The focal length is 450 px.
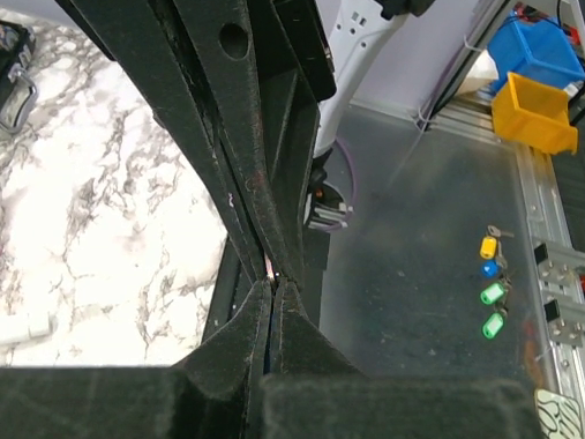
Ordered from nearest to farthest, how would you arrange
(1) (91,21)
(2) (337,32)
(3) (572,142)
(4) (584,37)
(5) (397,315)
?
(1) (91,21), (2) (337,32), (4) (584,37), (5) (397,315), (3) (572,142)

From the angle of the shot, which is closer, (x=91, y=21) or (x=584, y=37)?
(x=91, y=21)

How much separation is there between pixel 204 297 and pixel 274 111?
1.567ft

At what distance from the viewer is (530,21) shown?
43.55 inches

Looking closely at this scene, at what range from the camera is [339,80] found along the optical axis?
512 millimetres

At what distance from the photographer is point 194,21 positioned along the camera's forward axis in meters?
0.123

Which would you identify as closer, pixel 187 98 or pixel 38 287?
pixel 187 98

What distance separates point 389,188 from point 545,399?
1.316 ft

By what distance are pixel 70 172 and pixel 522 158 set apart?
0.846 meters

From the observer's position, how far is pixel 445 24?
0.764 meters

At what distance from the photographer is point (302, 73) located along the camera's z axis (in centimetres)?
16.9

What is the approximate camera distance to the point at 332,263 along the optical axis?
68.1 cm

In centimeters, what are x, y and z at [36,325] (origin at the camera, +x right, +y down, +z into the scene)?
(-29.1, 12.0, 50.8)

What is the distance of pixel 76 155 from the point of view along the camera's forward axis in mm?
670

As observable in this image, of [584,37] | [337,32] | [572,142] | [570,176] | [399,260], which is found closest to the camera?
[337,32]

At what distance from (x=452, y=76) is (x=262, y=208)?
771mm

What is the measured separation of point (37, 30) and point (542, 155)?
1.003m

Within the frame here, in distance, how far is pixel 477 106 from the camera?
988mm

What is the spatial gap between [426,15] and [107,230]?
0.608 m

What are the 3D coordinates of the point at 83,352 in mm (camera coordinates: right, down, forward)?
(-248, 158, 529)

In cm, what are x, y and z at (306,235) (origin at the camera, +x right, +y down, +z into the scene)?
(2.1, 2.4, 69.6)

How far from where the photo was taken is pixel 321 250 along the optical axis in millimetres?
689

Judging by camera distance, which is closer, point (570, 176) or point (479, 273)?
point (479, 273)
